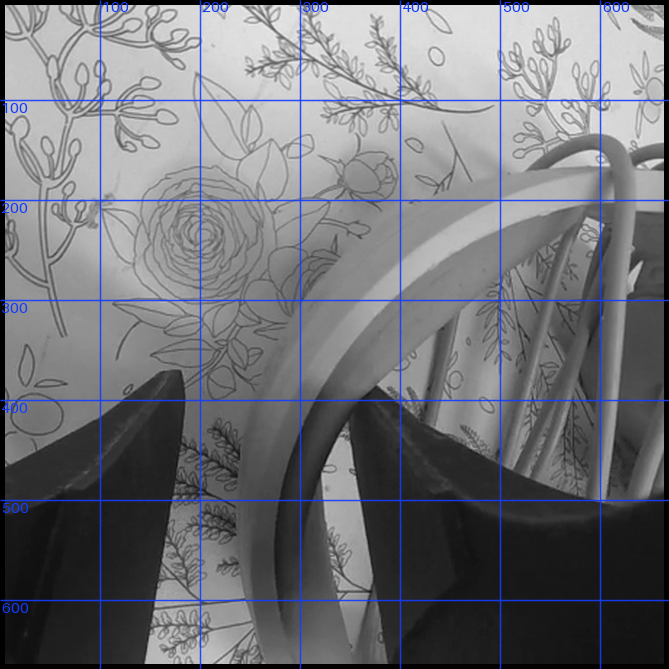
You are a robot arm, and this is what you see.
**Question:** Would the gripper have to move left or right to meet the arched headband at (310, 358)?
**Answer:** Right.

